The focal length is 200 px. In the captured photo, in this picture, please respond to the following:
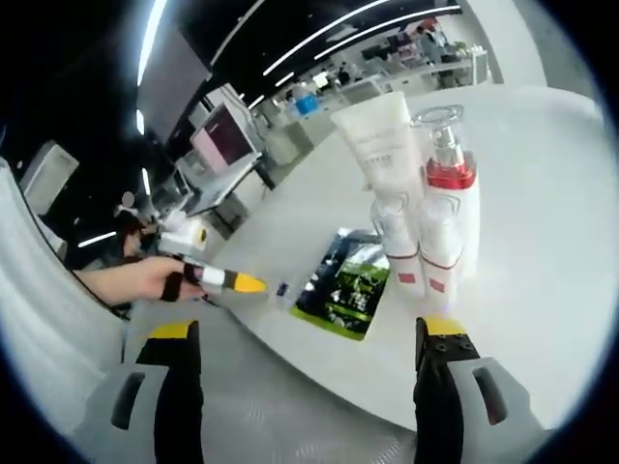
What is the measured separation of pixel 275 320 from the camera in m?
0.279

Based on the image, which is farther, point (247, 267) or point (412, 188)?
point (247, 267)

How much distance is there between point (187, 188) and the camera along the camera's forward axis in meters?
1.346

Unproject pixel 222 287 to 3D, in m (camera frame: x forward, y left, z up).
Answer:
(0.280, 0.124, -0.082)

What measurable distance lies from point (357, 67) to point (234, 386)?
15.607 feet

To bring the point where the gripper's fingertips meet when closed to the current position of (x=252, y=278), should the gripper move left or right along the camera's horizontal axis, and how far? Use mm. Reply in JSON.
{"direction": "left", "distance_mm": 93}

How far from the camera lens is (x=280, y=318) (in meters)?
0.278

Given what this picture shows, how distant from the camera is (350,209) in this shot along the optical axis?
380mm

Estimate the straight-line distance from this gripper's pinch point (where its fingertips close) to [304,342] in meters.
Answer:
0.128

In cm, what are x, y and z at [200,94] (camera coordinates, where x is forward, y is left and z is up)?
(47.0, 33.2, 43.4)

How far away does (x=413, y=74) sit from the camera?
1513 millimetres

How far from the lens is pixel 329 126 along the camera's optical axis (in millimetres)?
2545

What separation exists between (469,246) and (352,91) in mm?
2085

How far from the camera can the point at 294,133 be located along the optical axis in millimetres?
3210

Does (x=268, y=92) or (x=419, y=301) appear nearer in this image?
(x=419, y=301)

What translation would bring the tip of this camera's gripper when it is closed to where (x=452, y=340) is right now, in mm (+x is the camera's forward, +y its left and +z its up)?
(-66, -51, 9)

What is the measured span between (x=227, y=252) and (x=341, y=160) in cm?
43.3

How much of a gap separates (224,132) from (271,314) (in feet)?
2.178

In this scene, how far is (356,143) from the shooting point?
0.144 metres

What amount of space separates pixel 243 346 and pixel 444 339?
0.292 metres

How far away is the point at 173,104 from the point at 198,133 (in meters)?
0.195

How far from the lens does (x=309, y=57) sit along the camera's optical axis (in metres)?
3.267

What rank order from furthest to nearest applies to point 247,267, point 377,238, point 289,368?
point 247,267
point 377,238
point 289,368

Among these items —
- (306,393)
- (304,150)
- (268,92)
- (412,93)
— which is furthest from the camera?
(268,92)

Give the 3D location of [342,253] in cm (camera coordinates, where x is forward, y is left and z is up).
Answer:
(29.9, -5.4, -3.1)

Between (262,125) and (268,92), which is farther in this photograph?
(268,92)

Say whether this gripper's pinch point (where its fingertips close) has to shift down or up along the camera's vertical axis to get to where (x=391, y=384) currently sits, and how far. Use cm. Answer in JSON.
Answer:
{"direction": "down", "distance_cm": 8.4}
